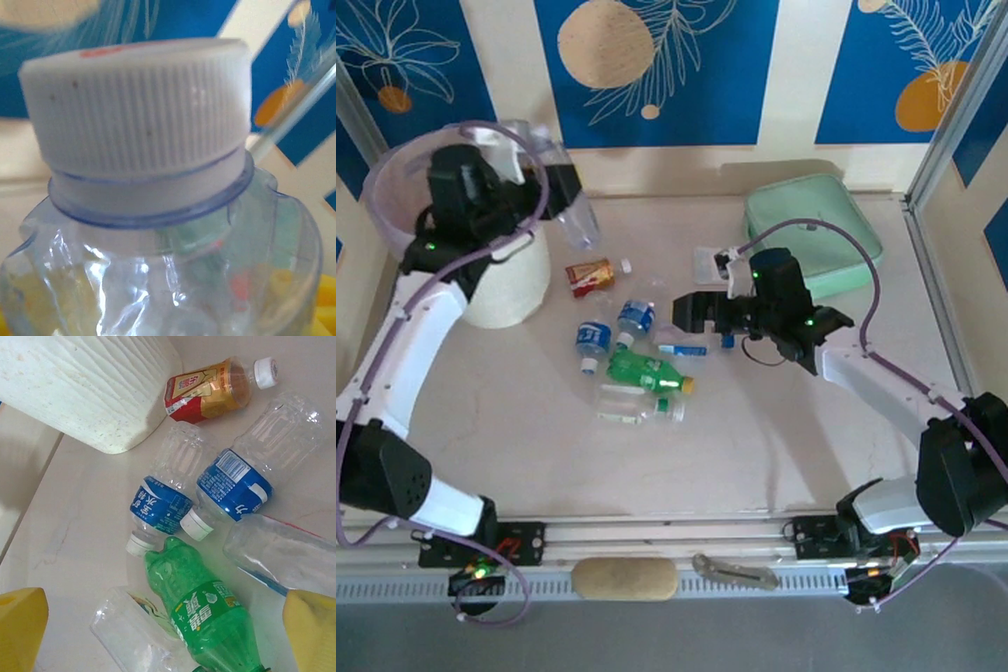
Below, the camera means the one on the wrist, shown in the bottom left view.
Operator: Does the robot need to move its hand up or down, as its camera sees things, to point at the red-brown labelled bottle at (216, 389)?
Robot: up
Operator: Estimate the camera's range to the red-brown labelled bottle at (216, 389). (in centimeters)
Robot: about 30.4 centimeters
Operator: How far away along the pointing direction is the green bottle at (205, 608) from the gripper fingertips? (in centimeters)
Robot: about 9.2 centimeters
